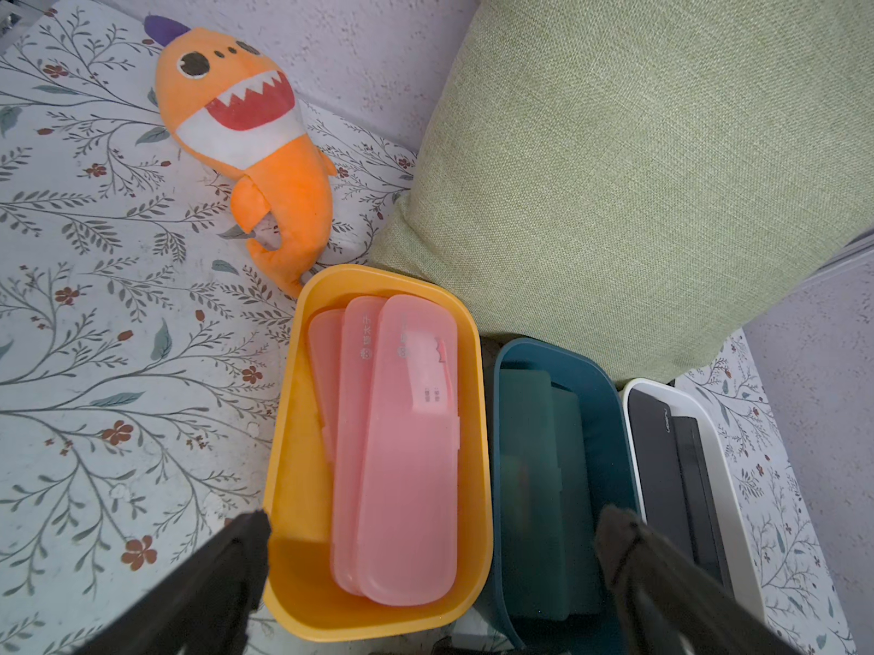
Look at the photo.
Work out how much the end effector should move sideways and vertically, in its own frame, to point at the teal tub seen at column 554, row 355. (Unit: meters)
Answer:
0.113 m to the right, then 0.110 m down.
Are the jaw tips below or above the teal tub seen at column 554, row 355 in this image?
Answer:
Below.
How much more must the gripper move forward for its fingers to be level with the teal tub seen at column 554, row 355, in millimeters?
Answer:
264 mm.
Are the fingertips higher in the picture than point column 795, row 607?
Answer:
Yes.
